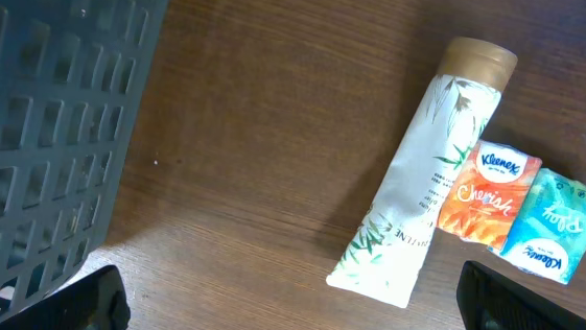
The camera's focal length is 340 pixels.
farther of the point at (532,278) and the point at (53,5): the point at (532,278)
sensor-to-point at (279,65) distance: 28.9 centimetres
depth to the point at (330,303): 30.1 centimetres
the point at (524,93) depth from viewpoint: 27.1 centimetres
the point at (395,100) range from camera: 28.2 centimetres
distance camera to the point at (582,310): 28.0 centimetres
